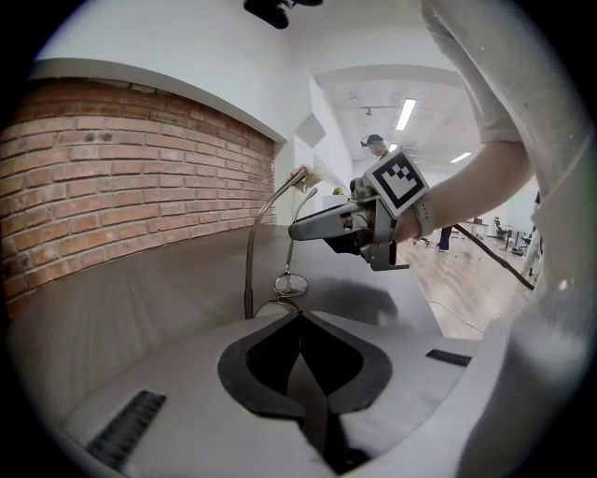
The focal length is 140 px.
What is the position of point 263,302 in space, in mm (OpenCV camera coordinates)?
(-51, 87, 181)

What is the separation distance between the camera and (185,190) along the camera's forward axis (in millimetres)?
530

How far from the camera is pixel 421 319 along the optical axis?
127 millimetres

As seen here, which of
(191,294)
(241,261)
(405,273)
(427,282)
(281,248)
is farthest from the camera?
(427,282)

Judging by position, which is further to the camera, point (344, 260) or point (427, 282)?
point (427, 282)

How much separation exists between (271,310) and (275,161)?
1.239 meters

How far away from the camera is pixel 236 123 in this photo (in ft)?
2.329

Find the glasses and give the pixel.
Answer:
(281,281)

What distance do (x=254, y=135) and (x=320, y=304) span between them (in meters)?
1.156

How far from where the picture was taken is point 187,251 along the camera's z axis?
397 millimetres

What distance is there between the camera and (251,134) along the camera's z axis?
2.774 ft

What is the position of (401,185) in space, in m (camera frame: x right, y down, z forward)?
(0.117, -0.062, 0.136)

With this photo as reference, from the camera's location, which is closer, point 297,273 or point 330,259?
point 297,273

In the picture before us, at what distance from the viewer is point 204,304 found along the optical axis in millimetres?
165

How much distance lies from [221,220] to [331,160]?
7.155 feet

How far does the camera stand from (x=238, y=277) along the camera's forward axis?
24.7 centimetres

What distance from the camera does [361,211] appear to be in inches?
6.62

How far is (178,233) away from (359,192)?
72.5 cm
